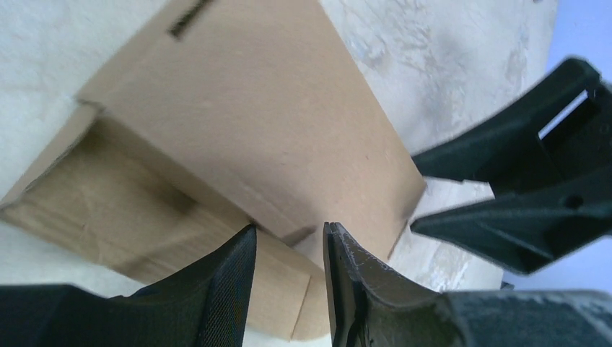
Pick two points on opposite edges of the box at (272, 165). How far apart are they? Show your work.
True span ≈ 18.6 cm
Edge pixels: (93, 76), (401, 230)
Span in pixels = √((401 - 93)² + (230 - 76)²) = 344 px
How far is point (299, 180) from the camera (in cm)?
14.5
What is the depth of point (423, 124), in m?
0.30
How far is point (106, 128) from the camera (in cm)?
11.1
